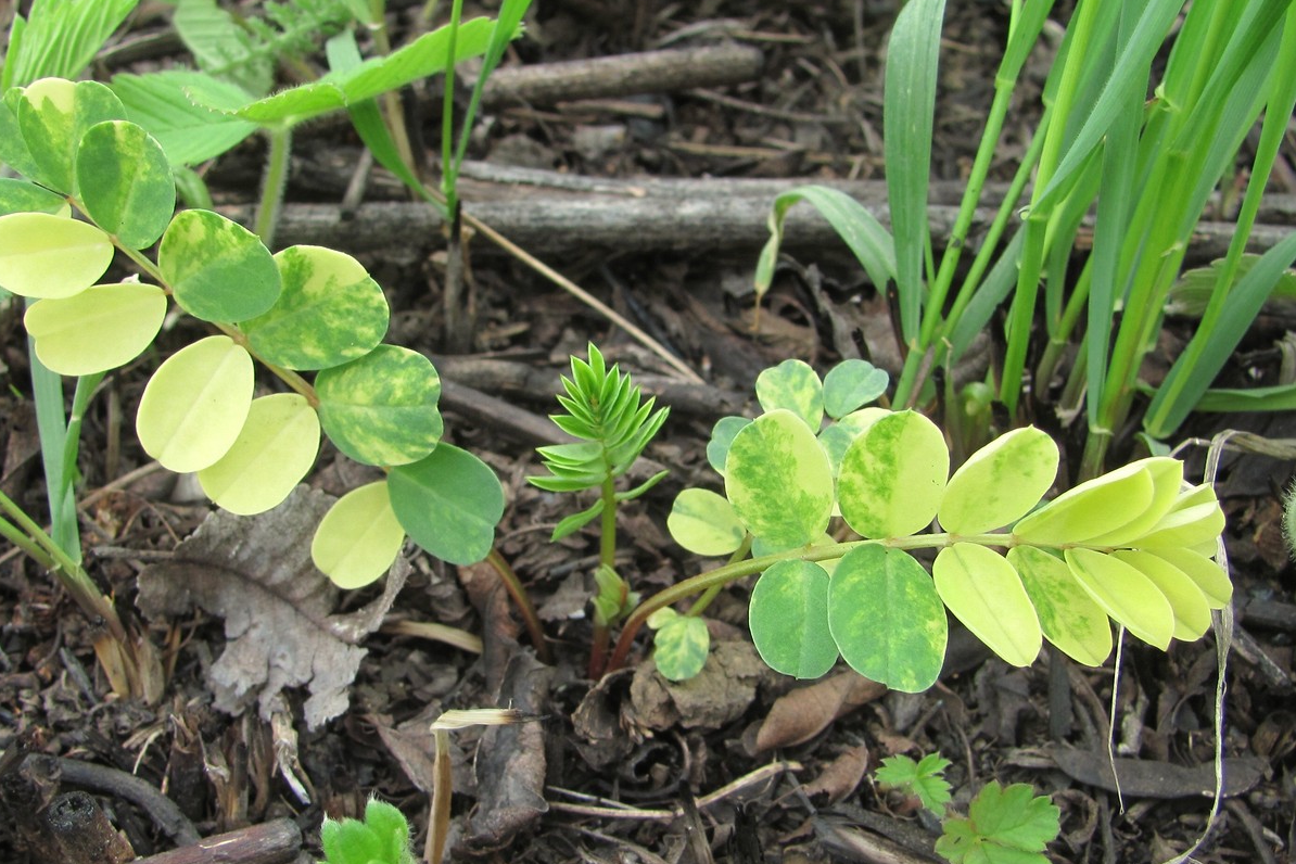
Compare the green leaflet located at (888, 619) with the green seedling located at (599, 469) and say which is bigger. Tell me briefly. the green seedling
the green leaflet located at (888, 619) how wide
Answer in centimeters. Tell me briefly. Roughly 1.2 cm.
which is deeper the dried plant debris located at (268, 608) or the green leaflet located at (888, 619)
Tell me briefly. The dried plant debris.
Does the green seedling located at (599, 469) surpass 3 cm in width? True or false? False
Width across the variegated yellow-green leaf located at (319, 312), please. Answer in centimeters. Tell me briefly. Something like 1.5 cm.
